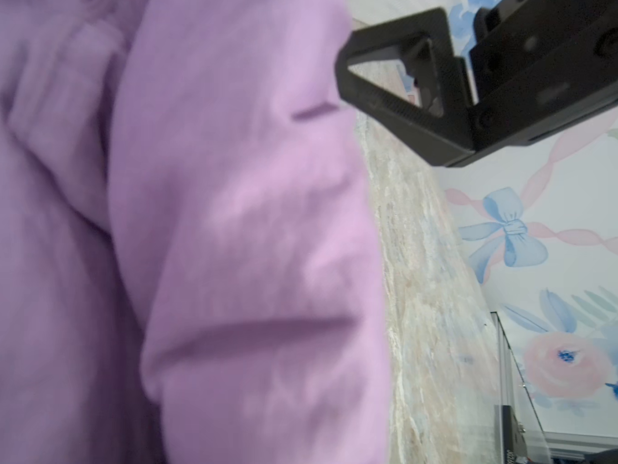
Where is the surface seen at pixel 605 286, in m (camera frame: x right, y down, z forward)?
(0.508, 0.090, 0.609)

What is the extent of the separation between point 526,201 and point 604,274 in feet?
0.57

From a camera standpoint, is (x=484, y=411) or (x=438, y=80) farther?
(x=484, y=411)

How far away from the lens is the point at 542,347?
0.68 metres

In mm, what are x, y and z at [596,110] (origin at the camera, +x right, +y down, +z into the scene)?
(100, -40, 126)

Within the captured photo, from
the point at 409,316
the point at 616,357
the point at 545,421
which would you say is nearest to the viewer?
the point at 409,316

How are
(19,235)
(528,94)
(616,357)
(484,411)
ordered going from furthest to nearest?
(616,357) > (484,411) > (528,94) > (19,235)

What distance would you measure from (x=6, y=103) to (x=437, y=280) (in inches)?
14.79

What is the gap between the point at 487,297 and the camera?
67.7 cm

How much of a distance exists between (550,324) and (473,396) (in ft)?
1.34

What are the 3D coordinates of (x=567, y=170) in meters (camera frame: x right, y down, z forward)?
(0.412, -0.091, 0.565)

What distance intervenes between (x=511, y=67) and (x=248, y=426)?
170mm

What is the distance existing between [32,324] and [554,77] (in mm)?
178

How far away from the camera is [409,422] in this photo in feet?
0.71

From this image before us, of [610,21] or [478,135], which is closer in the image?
[610,21]

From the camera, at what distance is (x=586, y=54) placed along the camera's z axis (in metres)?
0.12

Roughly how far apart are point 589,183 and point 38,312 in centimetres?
71.5

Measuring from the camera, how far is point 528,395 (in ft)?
2.36

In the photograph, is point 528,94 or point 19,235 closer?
point 19,235

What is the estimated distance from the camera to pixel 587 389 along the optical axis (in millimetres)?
678

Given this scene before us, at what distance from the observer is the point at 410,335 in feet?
0.85

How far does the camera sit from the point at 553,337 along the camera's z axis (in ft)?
2.19

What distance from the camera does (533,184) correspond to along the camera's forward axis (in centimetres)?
58.7
